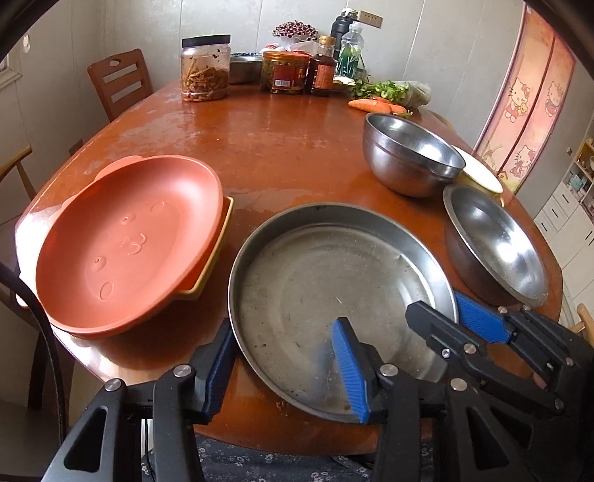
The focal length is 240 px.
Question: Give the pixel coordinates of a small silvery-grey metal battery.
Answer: This photo doesn't show any small silvery-grey metal battery.

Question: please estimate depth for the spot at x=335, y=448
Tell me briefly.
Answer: Close to 0.088 m.

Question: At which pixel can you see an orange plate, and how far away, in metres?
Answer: x=128, y=244, 0.141 m

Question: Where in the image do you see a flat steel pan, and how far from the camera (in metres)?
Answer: x=342, y=296, 0.148 m

